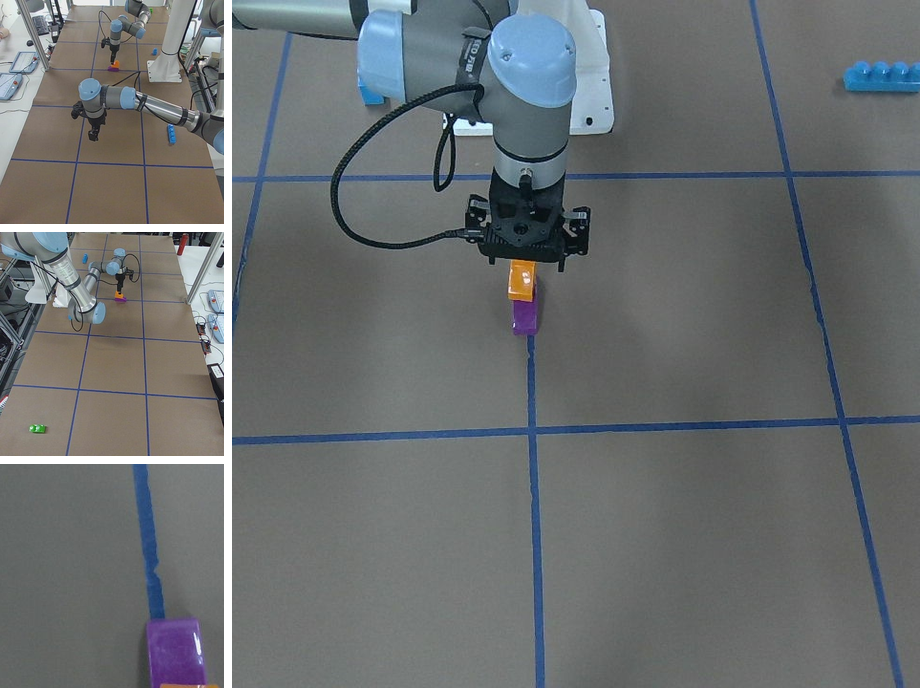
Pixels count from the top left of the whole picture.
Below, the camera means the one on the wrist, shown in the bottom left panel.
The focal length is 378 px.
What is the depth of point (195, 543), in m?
0.245
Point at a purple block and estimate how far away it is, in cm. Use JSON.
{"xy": [174, 653], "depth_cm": 21.8}
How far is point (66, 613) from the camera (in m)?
0.242
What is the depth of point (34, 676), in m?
0.239
